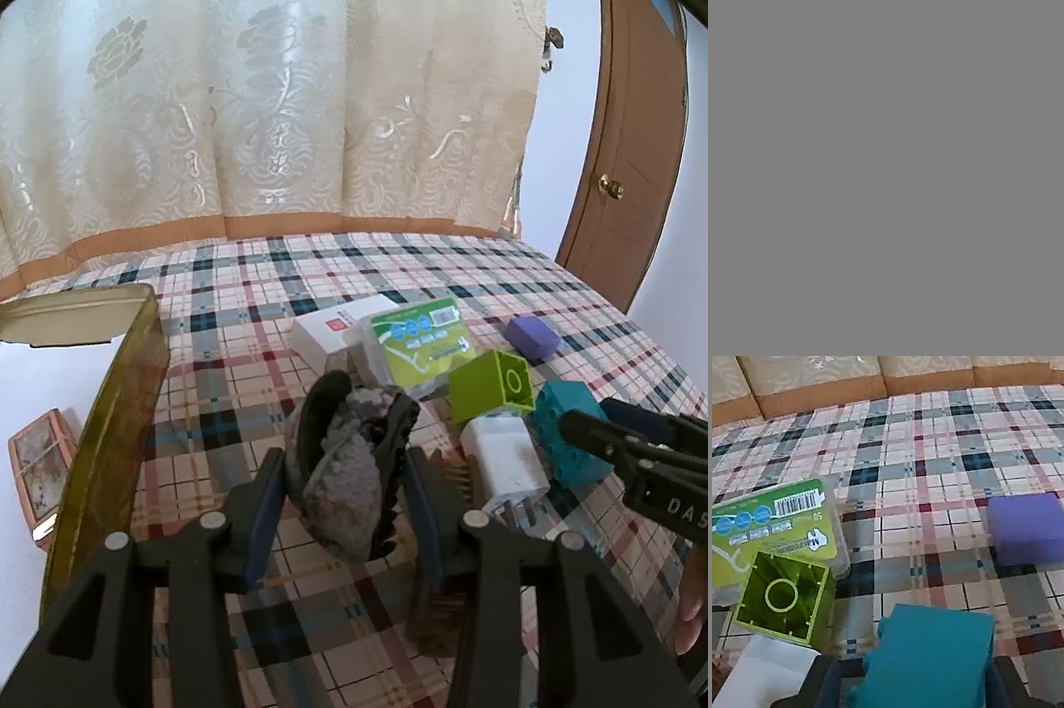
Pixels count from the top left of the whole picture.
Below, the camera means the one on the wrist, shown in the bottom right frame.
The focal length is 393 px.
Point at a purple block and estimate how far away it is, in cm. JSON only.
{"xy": [1027, 528], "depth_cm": 19.2}
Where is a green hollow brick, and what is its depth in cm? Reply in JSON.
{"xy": [785, 598], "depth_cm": 14.8}
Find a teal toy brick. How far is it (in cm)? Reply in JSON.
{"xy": [916, 707], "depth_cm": 11.6}
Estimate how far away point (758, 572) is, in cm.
14.6
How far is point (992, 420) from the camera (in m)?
0.34
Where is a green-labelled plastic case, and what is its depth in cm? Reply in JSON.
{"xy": [773, 528], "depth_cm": 18.7}
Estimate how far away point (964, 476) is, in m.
0.27
